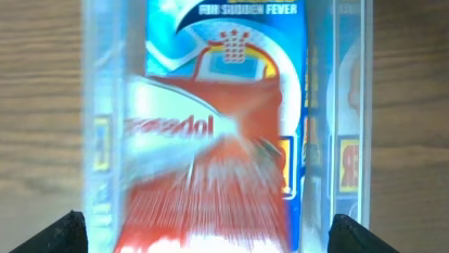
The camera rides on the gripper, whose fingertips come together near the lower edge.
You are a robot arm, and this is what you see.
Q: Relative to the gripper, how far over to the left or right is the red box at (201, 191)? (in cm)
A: About 0.4 cm left.
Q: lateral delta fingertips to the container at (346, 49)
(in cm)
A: Roughly 10.0 cm right for the container at (346, 49).
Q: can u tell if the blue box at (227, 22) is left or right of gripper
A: Right!
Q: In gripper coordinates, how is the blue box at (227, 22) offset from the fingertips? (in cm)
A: Shift 1.1 cm right, 3.1 cm up and 15.1 cm forward.
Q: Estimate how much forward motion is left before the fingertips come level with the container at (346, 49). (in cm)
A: 18.0 cm from the fingertips.
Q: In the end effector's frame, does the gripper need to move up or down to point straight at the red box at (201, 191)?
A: In the gripper's own frame, the vertical direction toward the red box at (201, 191) is down.
